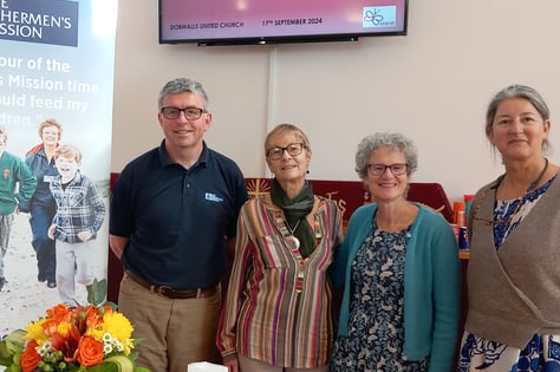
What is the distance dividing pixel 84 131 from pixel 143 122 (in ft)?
5.19

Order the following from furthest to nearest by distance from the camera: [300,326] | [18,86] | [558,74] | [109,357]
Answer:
[558,74], [18,86], [300,326], [109,357]

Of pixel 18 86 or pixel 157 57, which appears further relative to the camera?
pixel 157 57

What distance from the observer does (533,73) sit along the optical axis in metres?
3.29

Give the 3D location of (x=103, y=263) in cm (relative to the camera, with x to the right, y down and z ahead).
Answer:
(-75, 33, 234)

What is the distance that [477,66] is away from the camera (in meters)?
3.36

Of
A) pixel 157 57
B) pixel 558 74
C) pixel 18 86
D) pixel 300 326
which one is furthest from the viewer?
pixel 157 57

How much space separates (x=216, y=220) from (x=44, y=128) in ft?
2.72

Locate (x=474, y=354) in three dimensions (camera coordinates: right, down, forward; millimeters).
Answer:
(558, 488, 1638)

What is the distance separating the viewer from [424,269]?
1.72m

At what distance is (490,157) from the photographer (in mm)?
3342

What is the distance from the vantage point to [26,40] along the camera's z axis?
2218 mm

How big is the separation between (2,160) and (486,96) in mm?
2602

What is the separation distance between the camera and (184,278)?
2008 millimetres

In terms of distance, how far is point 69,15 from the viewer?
227 cm

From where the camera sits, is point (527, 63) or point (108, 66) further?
point (527, 63)

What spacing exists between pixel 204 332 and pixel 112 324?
2.87 feet

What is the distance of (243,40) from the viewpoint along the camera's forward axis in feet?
11.7

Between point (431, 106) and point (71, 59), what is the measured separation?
2.09m

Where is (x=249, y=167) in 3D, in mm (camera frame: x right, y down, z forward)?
(-200, -123, 3711)

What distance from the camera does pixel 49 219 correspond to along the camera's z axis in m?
2.24

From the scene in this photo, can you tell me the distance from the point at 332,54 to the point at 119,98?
1.49m

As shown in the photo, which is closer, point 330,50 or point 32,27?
point 32,27
